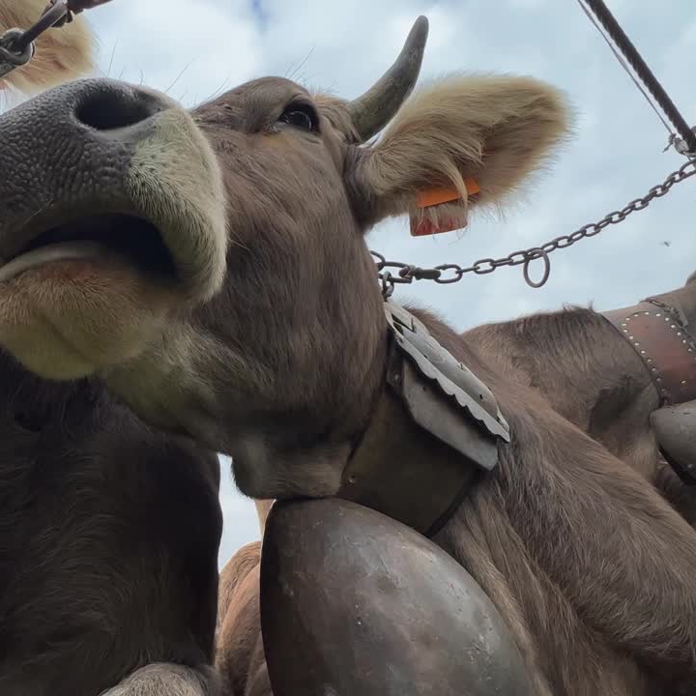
Query: Between pixel (x=125, y=297) and the ornate metal plate at (x=446, y=371), what's the distance? Measure in millimetres. Format: JSON
Result: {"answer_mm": 392}
Query: What's farther from the viewpoint: pixel (x=125, y=297) or the ornate metal plate at (x=446, y=371)? Format: JSON
Result: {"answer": "ornate metal plate at (x=446, y=371)"}
Query: What's the camera's distance to pixel (x=108, y=151)? Measure in millimetres. Format: JSON
Result: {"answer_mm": 895}
Query: Depth-wise, pixel (x=494, y=162) or pixel (x=245, y=262): which comes first? Format: JSON
Result: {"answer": "pixel (x=245, y=262)"}
Query: need distance pixel (x=245, y=262) to pixel (x=494, y=162)
Measure in millimetres. Format: JSON
Result: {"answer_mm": 388}
